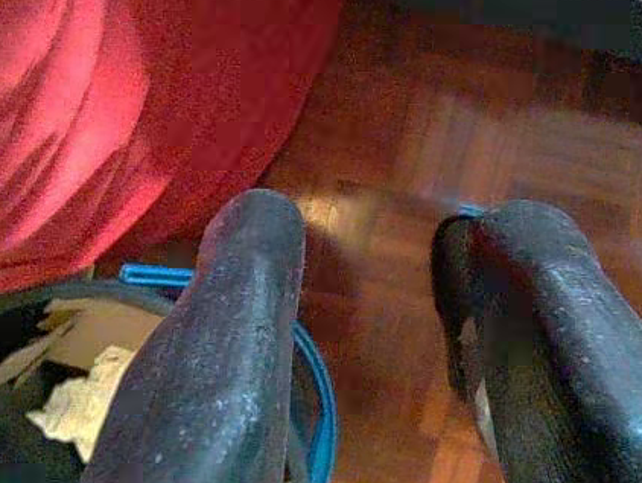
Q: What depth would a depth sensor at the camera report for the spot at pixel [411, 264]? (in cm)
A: Roughly 65.4 centimetres.
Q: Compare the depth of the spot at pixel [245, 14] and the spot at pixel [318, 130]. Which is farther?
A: The spot at pixel [318, 130].
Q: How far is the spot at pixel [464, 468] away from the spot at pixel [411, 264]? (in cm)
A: Roughly 22.6 centimetres.
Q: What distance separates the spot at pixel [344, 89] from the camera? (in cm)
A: Roughly 64.1 centimetres.
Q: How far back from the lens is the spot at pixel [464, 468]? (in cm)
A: Roughly 66.6 centimetres.
